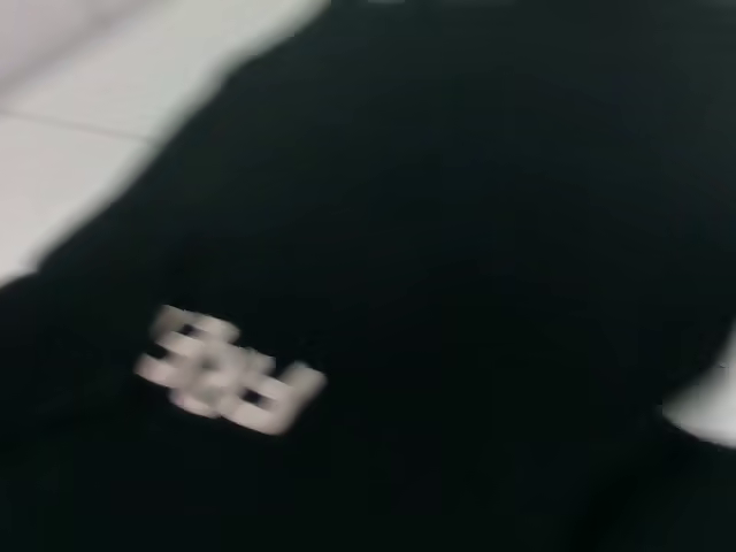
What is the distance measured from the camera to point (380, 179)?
0.463 meters

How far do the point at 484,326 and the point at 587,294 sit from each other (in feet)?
0.176

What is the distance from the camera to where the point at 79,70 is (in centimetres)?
74.2

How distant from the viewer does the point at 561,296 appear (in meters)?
0.357

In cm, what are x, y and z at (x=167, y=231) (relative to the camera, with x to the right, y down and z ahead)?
(-14.3, -3.2, 48.2)

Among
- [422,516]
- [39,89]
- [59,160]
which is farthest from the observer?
[39,89]

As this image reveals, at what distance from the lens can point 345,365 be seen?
361mm

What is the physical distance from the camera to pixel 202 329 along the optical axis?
0.405 metres

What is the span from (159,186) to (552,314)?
31.6cm

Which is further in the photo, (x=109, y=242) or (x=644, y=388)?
(x=109, y=242)

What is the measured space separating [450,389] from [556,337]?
0.190 feet

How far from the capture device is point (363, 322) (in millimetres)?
378

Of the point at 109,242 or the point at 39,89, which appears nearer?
the point at 109,242

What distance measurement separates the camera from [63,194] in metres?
0.566

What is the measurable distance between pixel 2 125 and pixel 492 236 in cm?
53.6

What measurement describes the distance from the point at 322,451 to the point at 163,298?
0.165 meters

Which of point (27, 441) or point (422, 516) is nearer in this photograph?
point (422, 516)

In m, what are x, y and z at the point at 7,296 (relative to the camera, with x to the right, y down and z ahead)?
(-0.248, 0.013, 0.473)

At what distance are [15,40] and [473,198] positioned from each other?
701 millimetres

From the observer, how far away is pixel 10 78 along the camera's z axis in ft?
2.534

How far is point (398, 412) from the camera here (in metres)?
0.332

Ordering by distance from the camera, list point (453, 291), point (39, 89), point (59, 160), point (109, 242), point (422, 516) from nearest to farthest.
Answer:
point (422, 516), point (453, 291), point (109, 242), point (59, 160), point (39, 89)

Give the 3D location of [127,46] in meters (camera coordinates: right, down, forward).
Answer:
(-0.268, -0.249, 0.758)
